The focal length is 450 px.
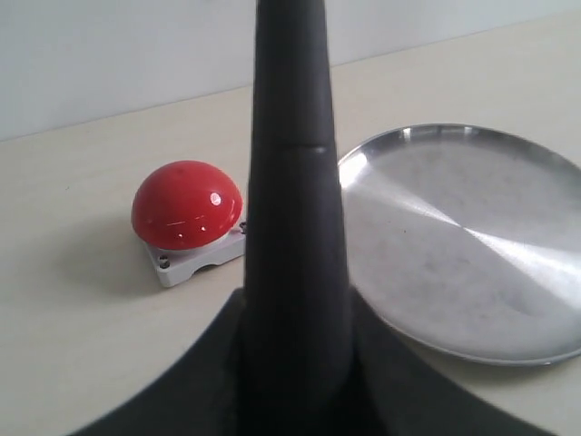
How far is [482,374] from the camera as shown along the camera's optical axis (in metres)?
0.32

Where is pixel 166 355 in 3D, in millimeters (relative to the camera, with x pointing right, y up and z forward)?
(-91, -117, 335)

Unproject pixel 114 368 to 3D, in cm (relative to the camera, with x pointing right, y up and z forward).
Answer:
(-12.8, -12.5, 33.0)

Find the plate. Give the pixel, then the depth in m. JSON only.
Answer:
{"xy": [471, 236], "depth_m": 0.397}

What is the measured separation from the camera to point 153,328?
1.152ft

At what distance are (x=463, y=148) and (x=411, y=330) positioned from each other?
227 millimetres

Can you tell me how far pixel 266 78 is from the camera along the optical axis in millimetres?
93

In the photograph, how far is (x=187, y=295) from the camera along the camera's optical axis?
0.37 m

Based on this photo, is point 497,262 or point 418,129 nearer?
point 497,262

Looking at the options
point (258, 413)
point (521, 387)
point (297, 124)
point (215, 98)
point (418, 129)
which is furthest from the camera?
point (215, 98)

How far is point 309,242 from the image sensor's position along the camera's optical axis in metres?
0.08

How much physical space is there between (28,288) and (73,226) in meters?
0.07

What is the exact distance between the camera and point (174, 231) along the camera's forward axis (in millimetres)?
353

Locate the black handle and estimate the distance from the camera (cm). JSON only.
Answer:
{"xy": [293, 227], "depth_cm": 8.2}

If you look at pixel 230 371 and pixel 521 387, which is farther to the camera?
pixel 521 387

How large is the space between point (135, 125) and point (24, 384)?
31.2 cm

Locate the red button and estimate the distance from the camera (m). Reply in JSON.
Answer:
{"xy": [186, 204], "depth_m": 0.355}

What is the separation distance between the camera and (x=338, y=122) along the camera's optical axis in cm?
52.7

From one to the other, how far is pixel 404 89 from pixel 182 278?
14.44 inches

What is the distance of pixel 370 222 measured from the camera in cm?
41.3
